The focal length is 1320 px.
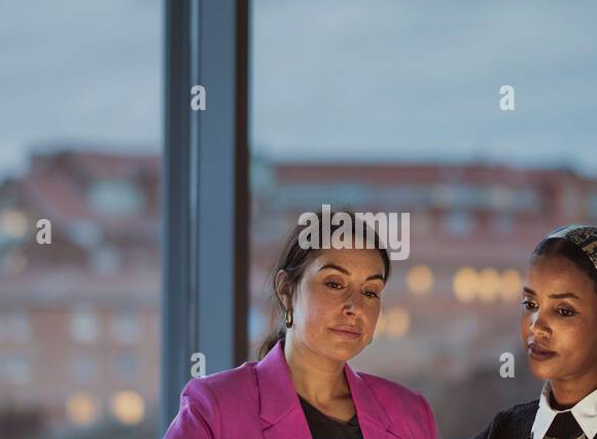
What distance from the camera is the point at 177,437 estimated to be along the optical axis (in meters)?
2.20

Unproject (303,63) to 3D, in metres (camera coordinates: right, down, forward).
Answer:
(0.02, -0.48, 4.10)

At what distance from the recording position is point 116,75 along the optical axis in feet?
15.7

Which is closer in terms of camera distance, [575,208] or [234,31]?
[234,31]

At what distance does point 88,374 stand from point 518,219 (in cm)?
306

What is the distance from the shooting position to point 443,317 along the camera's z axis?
327 inches

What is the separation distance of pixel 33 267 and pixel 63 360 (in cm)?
164

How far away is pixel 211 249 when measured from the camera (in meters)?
3.46

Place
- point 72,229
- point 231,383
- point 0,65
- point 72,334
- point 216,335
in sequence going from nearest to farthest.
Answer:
point 231,383 → point 216,335 → point 0,65 → point 72,229 → point 72,334

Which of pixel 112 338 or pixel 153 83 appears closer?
pixel 153 83

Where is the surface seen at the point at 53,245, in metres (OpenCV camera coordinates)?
(-0.73, 0.08, 3.97)

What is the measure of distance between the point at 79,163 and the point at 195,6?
1659 millimetres

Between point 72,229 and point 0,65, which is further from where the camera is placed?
point 72,229

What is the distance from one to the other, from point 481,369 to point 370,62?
8.92 feet

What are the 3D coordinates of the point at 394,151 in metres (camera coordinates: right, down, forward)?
(0.47, -0.33, 6.45)

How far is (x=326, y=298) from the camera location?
229cm

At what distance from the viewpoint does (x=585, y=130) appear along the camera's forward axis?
258 inches

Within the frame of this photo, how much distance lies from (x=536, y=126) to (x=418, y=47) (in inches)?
31.6

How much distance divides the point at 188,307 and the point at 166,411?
29 cm

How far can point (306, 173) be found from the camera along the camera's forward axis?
5240 mm

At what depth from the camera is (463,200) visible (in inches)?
326

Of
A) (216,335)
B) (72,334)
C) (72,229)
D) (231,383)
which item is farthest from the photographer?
(72,334)

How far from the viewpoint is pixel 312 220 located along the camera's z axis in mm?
2439
